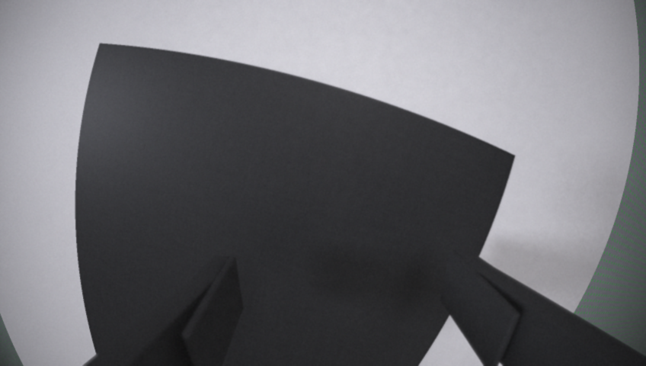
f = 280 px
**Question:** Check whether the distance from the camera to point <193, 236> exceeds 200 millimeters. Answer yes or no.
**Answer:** No.

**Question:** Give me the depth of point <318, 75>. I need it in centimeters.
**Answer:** 10.6

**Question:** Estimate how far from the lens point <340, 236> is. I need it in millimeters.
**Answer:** 118

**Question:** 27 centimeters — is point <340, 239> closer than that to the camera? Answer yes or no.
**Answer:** Yes.

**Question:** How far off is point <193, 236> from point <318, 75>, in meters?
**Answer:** 0.091

